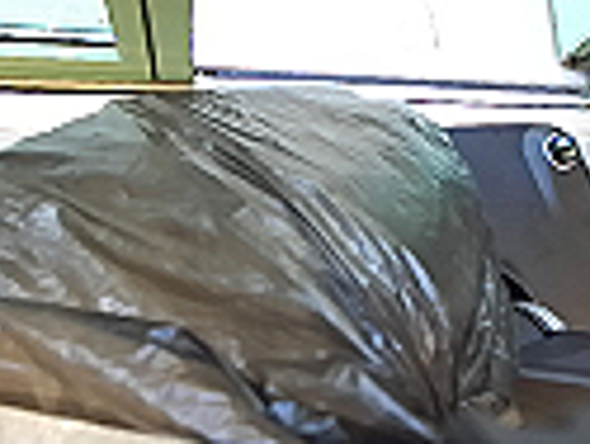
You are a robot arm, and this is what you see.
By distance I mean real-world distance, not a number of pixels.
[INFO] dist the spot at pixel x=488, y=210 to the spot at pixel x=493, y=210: 12 mm
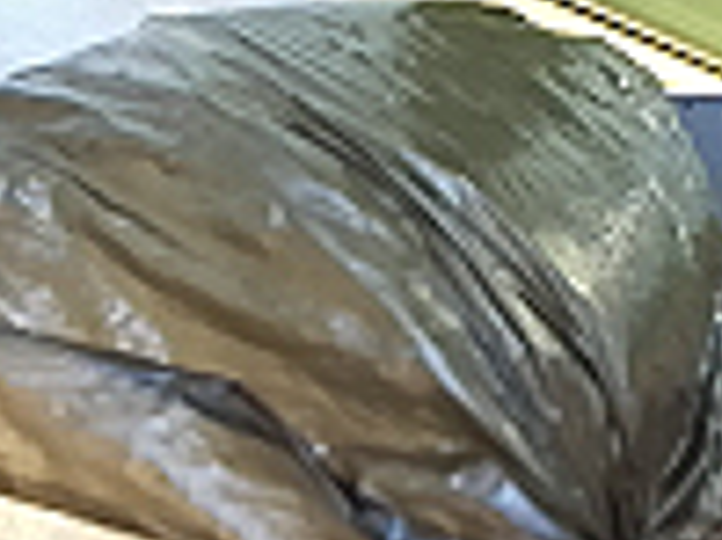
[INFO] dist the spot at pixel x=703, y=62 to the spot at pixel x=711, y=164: 477 mm
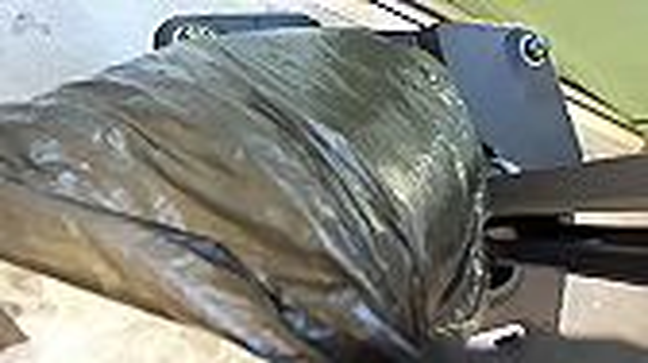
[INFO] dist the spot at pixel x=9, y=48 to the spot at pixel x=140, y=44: 217 mm
